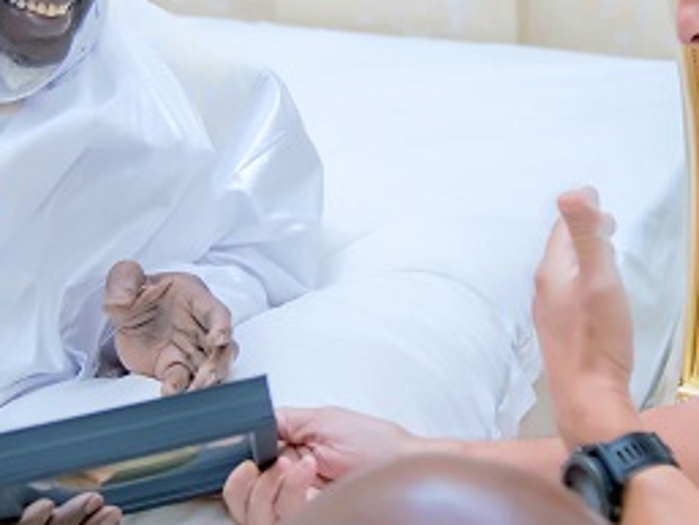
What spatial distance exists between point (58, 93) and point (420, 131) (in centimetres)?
95

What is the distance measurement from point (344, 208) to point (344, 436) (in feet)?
3.01

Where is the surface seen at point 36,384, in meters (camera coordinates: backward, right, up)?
(-1.94, -0.38, -0.15)

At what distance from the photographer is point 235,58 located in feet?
7.79

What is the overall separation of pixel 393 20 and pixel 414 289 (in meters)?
1.67

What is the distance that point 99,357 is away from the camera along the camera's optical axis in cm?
201

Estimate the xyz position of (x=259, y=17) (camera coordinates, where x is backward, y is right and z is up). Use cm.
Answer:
(-385, -22, 60)

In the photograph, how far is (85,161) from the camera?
204 cm

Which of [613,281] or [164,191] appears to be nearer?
[613,281]

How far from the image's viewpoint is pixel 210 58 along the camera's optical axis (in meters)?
2.38

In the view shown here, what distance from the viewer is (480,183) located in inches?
99.7

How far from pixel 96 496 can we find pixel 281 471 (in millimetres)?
176

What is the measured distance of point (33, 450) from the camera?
4.67ft

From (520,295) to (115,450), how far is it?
36.4 inches

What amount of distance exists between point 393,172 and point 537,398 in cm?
54

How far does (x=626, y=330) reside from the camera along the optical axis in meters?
1.36

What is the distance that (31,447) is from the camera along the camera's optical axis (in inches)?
56.1

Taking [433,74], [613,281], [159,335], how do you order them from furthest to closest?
[433,74] > [159,335] > [613,281]

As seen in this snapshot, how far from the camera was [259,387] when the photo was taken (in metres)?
1.46

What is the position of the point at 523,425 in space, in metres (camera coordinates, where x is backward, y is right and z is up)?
(-2.25, 0.25, -0.23)

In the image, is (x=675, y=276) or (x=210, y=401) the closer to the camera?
(x=210, y=401)

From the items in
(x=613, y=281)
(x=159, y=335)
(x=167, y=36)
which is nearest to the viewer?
(x=613, y=281)

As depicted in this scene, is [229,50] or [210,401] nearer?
[210,401]
